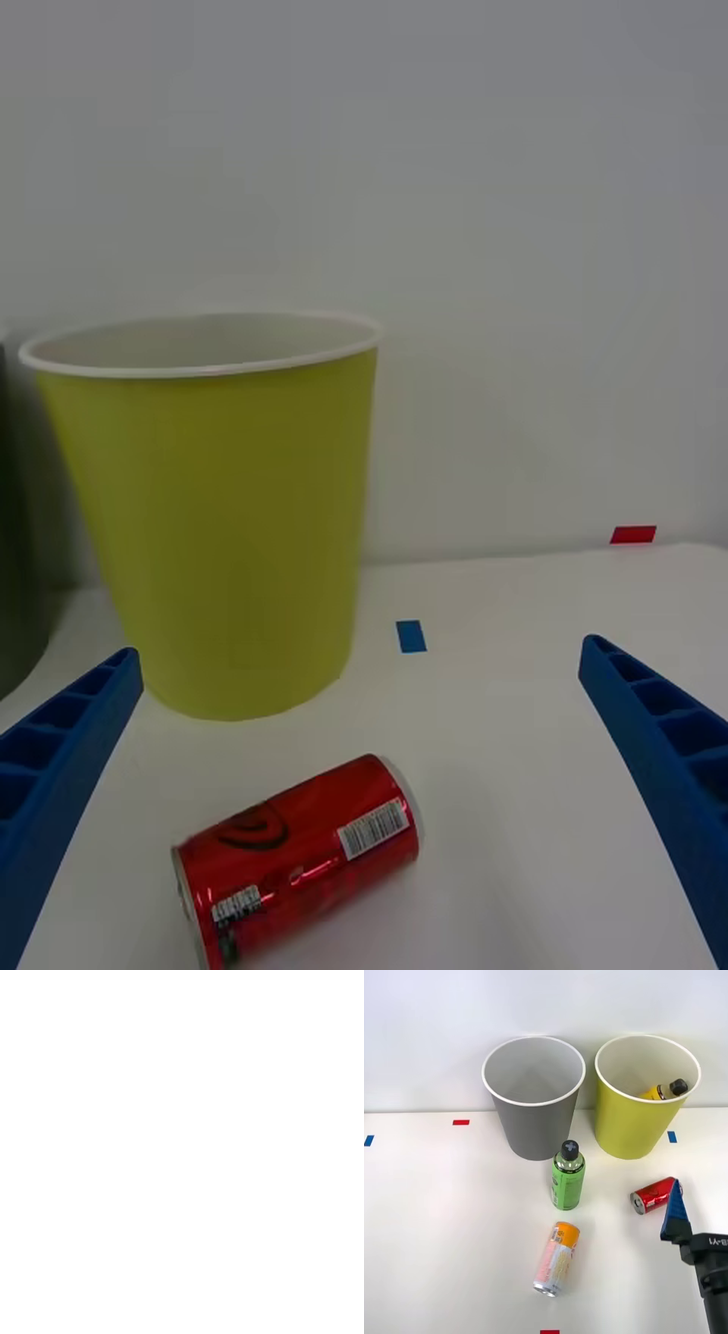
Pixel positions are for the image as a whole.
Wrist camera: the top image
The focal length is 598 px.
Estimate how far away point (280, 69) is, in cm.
37.0
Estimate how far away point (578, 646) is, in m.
0.443
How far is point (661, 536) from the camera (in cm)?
58.2
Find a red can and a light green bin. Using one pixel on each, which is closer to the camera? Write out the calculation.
Red can: pixel (295, 863), depth ~ 24.5 cm
Light green bin: pixel (228, 515), depth ~ 31.0 cm
Compare the depths: 24.5 < 31.0
Closer: red can
